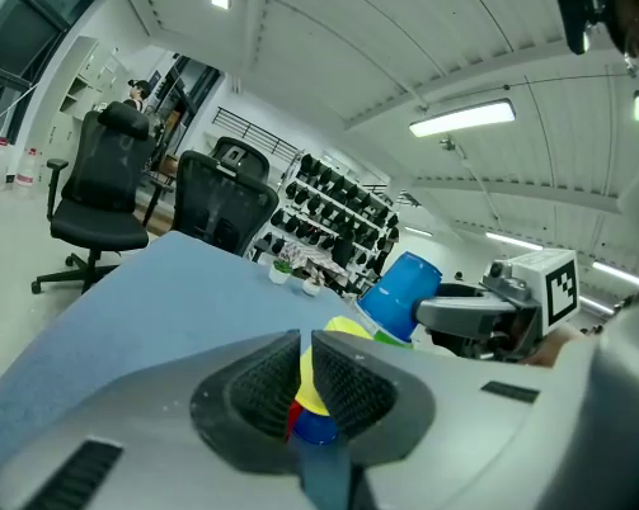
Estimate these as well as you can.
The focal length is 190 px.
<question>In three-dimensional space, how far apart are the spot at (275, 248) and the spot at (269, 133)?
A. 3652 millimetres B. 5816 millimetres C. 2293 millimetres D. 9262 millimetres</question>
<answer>B.</answer>
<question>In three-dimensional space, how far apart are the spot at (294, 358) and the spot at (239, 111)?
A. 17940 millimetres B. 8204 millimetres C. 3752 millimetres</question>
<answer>B.</answer>
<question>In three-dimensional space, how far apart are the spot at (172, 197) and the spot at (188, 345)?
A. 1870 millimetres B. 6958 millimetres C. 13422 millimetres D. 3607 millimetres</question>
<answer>D.</answer>
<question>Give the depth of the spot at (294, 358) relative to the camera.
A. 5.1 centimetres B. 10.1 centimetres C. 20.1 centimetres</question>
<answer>B.</answer>
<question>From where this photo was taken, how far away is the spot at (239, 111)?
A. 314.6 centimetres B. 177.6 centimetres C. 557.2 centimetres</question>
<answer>C.</answer>
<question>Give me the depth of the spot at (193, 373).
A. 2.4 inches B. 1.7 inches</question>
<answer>A.</answer>
